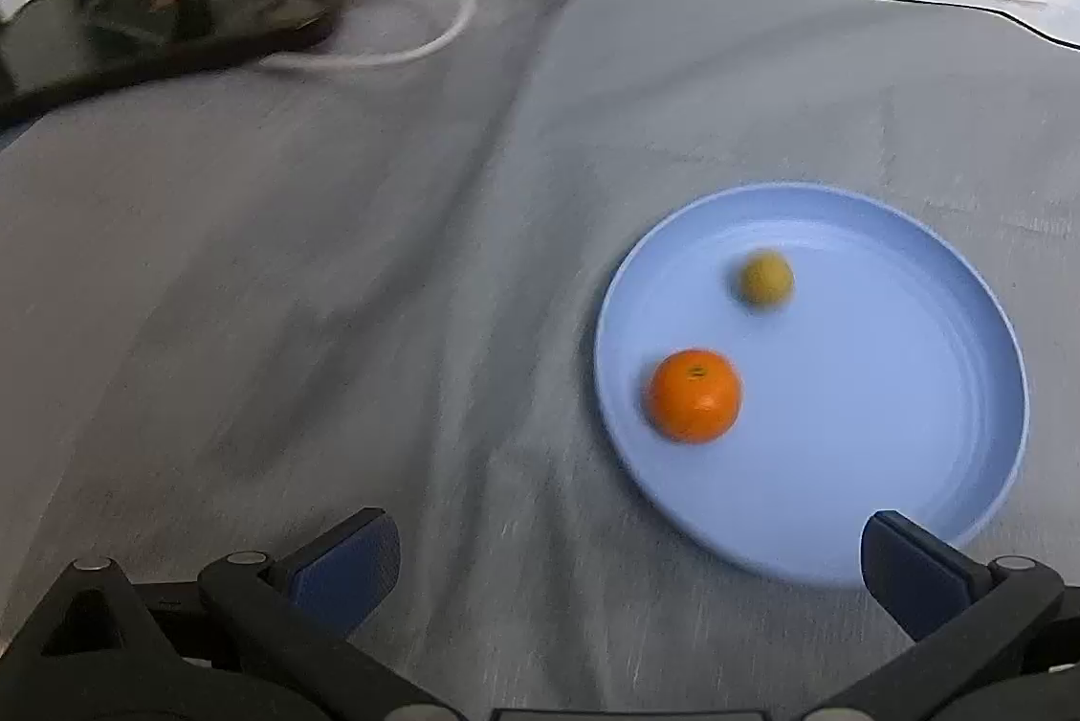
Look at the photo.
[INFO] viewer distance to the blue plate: 31.2 cm.
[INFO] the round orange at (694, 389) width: 3.8 cm.
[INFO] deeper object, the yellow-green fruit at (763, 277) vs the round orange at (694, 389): The yellow-green fruit.
